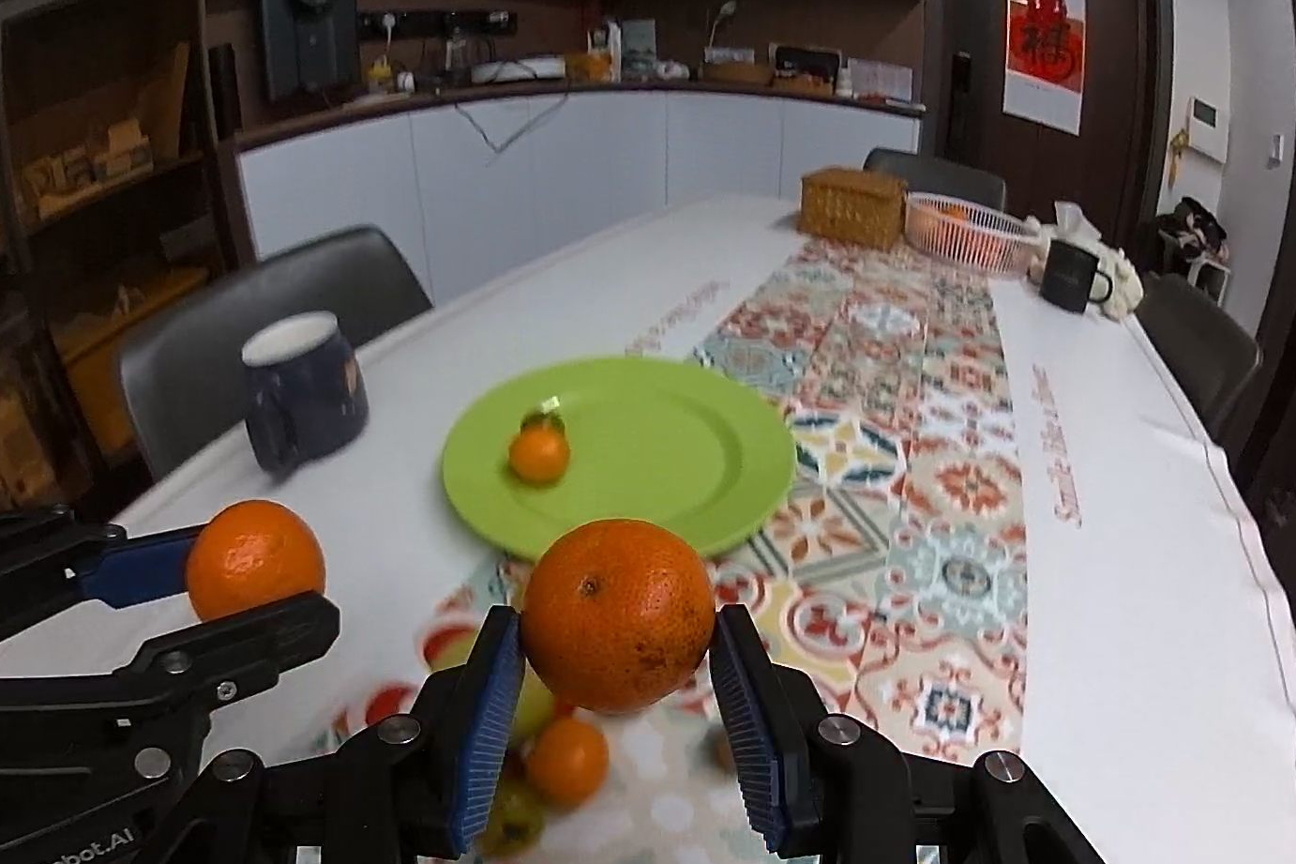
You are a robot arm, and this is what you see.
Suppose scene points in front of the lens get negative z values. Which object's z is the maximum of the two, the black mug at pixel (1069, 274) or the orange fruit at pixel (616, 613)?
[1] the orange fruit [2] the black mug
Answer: 1
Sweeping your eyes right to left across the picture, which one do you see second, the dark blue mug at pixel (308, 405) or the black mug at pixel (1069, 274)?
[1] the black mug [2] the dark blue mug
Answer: 2
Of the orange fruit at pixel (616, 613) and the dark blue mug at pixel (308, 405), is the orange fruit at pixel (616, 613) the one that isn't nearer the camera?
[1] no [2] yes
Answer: 1
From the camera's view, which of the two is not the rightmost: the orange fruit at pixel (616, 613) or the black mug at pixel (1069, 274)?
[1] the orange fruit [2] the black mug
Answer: 1
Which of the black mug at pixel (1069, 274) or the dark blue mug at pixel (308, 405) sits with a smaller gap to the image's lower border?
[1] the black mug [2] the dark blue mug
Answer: 2
